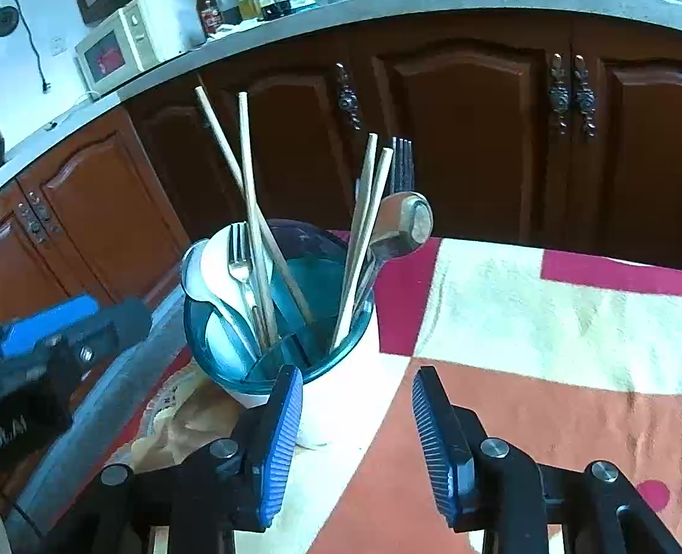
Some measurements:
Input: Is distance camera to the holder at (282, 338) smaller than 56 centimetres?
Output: yes
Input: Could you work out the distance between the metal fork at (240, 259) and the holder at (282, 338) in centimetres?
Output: ~6.2 centimetres
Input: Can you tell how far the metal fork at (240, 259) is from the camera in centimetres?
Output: ~25.0 centimetres
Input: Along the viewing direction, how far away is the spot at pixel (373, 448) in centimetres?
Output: ~26.5 centimetres
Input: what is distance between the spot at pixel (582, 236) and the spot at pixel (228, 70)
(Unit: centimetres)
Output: ~86.0 centimetres
